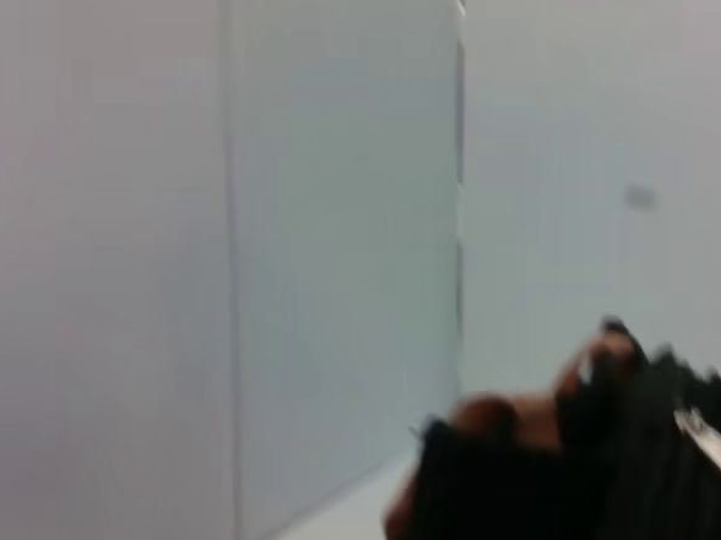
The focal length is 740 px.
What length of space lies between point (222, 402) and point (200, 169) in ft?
0.56

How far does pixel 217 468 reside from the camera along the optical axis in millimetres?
550

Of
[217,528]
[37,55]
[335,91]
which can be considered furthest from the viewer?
[335,91]

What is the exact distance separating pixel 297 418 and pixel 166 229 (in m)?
0.22

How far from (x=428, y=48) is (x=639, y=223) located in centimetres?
29.4

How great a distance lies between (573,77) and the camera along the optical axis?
2.665ft

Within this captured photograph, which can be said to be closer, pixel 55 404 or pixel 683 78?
pixel 55 404

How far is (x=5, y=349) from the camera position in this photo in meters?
0.40

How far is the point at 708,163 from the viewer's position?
771 mm

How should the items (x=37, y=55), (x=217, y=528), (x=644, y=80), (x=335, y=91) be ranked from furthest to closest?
(x=644, y=80) > (x=335, y=91) > (x=217, y=528) > (x=37, y=55)

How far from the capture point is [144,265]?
18.84 inches

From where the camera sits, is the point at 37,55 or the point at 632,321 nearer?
the point at 37,55

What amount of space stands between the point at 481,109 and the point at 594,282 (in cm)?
23.2

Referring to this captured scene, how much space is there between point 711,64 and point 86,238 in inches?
24.90

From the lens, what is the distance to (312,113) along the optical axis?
2.065 ft

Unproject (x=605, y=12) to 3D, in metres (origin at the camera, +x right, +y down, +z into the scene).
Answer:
(0.256, -0.270, 0.791)

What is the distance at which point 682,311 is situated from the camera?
0.80 m

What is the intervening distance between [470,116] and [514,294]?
21.1 cm

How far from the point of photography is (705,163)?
0.77 m

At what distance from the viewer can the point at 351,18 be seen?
674mm

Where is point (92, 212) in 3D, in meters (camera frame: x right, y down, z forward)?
(-0.157, -0.034, 0.442)

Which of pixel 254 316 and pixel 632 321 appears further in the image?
pixel 632 321

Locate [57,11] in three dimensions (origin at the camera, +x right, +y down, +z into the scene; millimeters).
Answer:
(-167, -142, 416)
